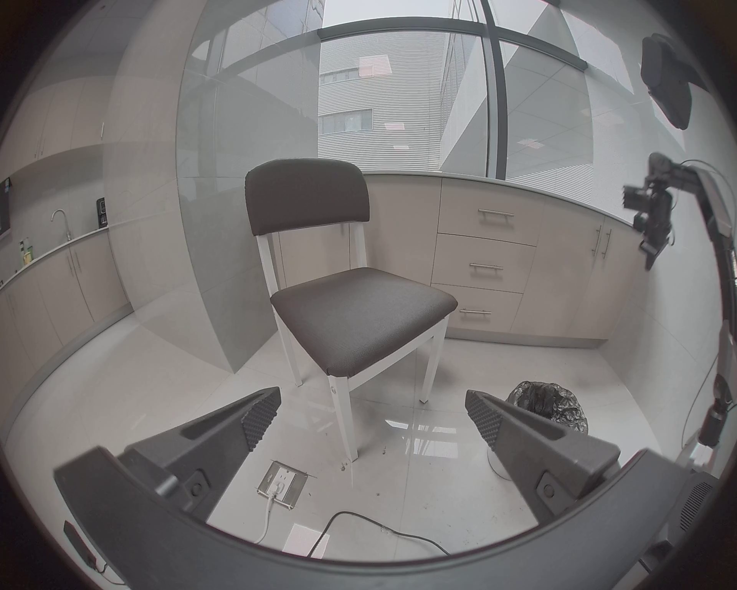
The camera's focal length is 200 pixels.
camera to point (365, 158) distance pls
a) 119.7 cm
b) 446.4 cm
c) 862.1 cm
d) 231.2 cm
a
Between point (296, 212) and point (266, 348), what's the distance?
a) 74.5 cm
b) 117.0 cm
a
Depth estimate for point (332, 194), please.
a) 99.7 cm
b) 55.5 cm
b
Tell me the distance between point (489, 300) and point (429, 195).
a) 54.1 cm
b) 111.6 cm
a
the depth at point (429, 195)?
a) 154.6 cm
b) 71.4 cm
b
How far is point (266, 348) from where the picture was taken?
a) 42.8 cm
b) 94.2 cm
b
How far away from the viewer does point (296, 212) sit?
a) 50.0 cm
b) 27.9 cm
a
